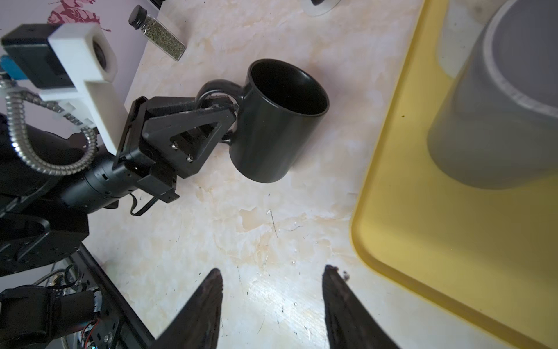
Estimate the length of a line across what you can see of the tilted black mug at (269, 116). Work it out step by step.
Actual size ≈ 10.5 cm
Edges: (230, 138), (323, 88)
Size in the image = √((323 - 230)² + (138 - 88)²) = 106 px
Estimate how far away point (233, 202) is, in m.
0.29
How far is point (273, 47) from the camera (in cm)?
32.8
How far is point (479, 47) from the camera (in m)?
0.10
